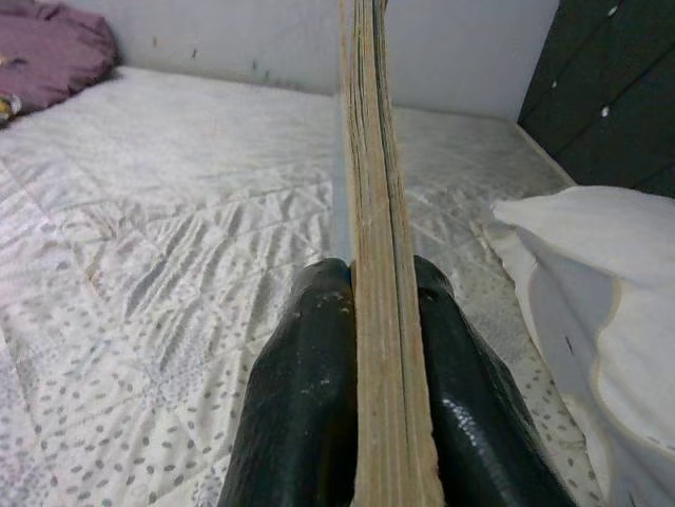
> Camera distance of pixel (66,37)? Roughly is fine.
Somewhere near 45 in.
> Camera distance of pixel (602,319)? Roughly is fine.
Somewhere near 16 in.
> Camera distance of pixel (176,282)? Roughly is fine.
Somewhere near 21 in.
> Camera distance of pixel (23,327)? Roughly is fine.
Somewhere near 18 in.
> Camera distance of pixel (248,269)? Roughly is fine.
Somewhere near 23 in.
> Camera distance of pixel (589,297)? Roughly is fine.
Somewhere near 17 in.
